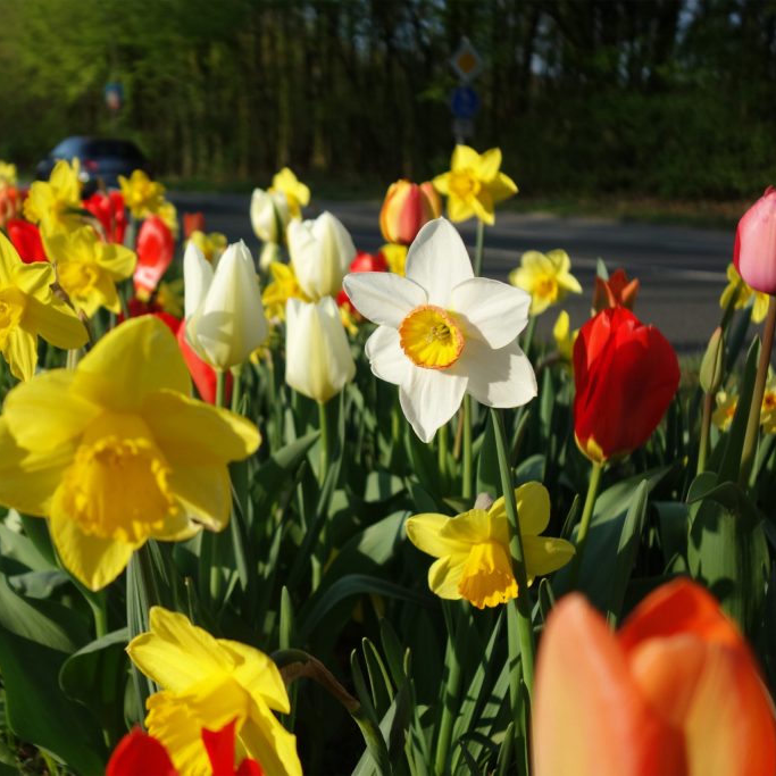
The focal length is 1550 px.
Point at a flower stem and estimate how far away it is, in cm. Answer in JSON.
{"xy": [515, 556], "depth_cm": 60.0}
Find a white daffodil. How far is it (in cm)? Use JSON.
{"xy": [444, 331], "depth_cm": 61.4}
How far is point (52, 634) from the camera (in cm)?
73.5
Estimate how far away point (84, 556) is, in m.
0.499
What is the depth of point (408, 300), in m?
0.615
